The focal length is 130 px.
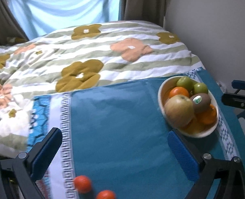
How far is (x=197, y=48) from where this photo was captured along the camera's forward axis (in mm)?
919

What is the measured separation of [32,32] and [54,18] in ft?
1.08

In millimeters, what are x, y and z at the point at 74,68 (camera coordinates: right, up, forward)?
(-281, 185, 684)

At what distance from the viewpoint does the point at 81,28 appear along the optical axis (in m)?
0.96

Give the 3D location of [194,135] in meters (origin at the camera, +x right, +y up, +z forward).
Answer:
(0.168, -0.086, 0.248)

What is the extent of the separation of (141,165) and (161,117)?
0.14 m

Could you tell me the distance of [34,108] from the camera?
0.31m

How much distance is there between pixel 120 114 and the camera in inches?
12.53

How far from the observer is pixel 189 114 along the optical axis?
0.24 metres

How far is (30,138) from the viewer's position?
25.3cm

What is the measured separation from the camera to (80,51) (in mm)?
781

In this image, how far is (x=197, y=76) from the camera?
412 mm

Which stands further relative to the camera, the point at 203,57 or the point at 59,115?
the point at 203,57

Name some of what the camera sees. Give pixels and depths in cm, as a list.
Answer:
- bowl [205,132]: 25.8 cm
- teal tablecloth [116,123]: 30.3 cm

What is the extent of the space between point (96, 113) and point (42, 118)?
15.8 cm

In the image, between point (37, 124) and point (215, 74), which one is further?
point (215, 74)

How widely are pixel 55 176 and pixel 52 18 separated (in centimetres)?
151.9

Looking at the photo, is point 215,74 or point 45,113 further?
point 215,74
